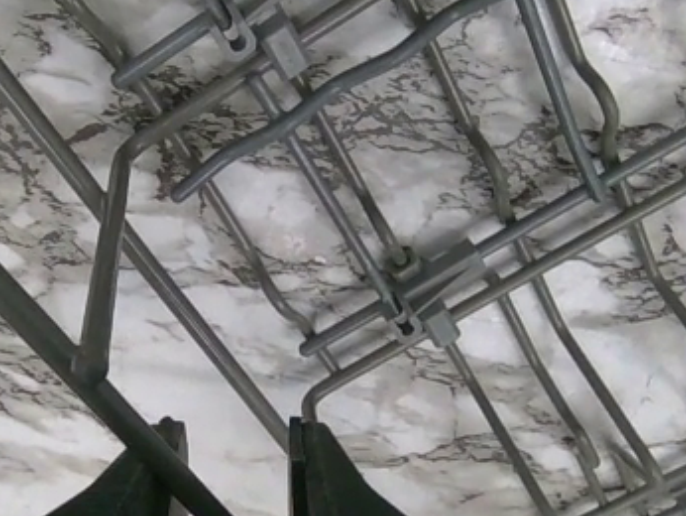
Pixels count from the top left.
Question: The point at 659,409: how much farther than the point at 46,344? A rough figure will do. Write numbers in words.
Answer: Fifteen centimetres

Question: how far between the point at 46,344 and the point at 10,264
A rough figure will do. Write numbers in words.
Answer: Ten centimetres

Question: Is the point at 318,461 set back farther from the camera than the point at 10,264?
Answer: No

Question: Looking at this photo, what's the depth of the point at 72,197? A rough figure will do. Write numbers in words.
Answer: Eighteen centimetres

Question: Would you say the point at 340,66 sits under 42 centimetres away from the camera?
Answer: Yes

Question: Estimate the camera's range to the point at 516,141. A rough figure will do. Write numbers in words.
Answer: Twenty centimetres

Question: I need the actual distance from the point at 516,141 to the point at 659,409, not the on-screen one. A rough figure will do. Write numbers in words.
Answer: Eleven centimetres

